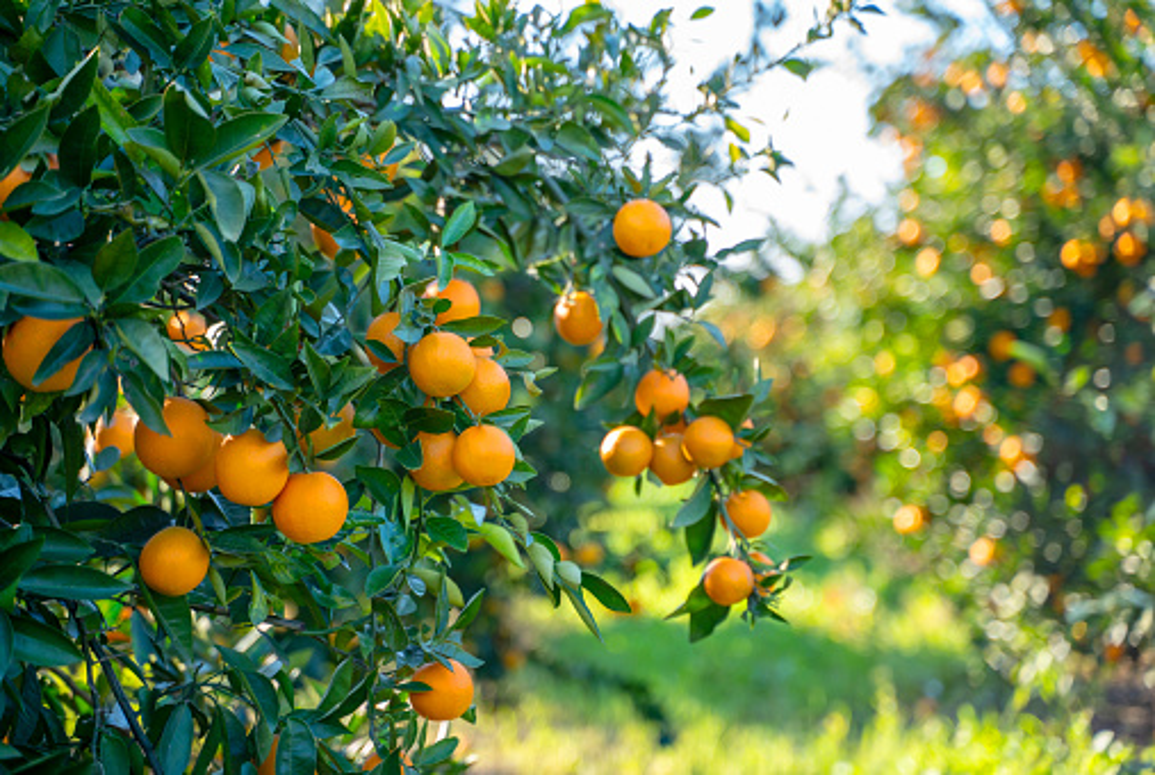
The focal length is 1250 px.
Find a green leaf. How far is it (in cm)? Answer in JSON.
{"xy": [242, 137], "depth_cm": 101.7}
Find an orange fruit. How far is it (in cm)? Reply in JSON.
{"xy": [178, 443], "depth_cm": 110.6}
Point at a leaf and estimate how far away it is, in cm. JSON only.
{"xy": [71, 582], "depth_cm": 107.8}
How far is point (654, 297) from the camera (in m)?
1.50
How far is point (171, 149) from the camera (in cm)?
98.9
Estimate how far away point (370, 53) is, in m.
1.34
